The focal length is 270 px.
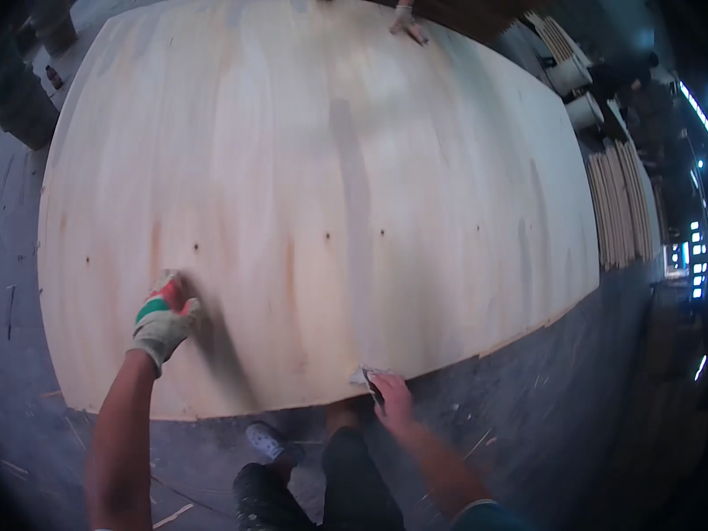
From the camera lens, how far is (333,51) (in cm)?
59.5

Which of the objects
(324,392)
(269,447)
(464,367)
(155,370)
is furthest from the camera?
(464,367)

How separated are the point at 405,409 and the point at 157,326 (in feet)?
1.60

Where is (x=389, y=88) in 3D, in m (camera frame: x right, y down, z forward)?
(0.103, -0.509, 0.656)

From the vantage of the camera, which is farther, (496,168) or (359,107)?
(496,168)

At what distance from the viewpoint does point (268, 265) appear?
53.5 centimetres

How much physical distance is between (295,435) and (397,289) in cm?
93.3

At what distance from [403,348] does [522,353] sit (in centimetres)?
166.5

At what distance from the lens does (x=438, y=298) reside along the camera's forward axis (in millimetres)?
682

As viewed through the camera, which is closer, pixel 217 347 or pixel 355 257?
pixel 217 347

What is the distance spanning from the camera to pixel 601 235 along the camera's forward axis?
245.3 cm

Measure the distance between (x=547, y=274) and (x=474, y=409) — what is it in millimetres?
1084

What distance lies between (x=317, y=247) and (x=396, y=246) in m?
0.19

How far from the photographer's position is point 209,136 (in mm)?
492

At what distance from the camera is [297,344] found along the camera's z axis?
55.5 cm

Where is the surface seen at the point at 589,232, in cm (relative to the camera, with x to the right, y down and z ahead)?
(138.9, -18.2, 113.8)

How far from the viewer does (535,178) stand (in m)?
0.90

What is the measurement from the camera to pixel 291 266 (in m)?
0.55

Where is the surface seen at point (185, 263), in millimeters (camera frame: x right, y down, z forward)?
(-340, -1, 472)

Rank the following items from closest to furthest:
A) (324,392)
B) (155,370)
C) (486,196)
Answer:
1. (155,370)
2. (324,392)
3. (486,196)

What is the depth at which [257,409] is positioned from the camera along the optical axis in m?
0.52

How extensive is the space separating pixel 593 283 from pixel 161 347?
1.98 metres

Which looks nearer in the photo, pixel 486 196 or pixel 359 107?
pixel 359 107
